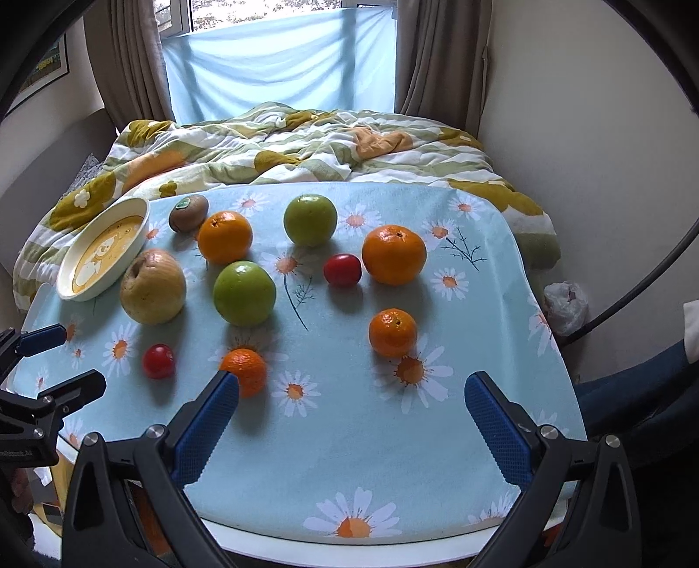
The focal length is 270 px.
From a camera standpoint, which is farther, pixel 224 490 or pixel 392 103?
pixel 392 103

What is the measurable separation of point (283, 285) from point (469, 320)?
177mm

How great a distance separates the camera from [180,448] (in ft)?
0.198

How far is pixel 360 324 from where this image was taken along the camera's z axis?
0.227 metres

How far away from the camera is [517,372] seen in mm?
187

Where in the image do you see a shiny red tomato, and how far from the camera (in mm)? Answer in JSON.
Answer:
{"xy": [342, 270], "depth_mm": 231}

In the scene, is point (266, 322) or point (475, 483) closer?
point (475, 483)

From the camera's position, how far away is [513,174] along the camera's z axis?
0.830 meters

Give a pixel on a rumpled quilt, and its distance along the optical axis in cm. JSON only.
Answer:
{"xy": [306, 144], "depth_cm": 82.6}

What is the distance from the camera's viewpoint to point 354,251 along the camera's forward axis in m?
0.275

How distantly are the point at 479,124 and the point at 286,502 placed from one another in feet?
5.004

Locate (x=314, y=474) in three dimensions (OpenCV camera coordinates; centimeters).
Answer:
(-2.5, 12.2, 15.5)

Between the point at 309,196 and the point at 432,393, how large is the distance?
0.210 m

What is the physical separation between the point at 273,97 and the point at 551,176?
141.6cm

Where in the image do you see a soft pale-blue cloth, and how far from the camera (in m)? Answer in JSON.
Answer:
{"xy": [393, 437], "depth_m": 0.173}

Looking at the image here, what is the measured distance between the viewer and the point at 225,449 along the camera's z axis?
162mm

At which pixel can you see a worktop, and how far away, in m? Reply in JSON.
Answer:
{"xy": [437, 480], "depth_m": 0.150}

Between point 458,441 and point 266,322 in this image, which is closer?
point 458,441

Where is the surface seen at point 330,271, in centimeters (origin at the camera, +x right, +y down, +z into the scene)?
(-1.8, -2.4, 23.4)

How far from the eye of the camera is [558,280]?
25.04 inches

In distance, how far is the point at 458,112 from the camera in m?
1.076
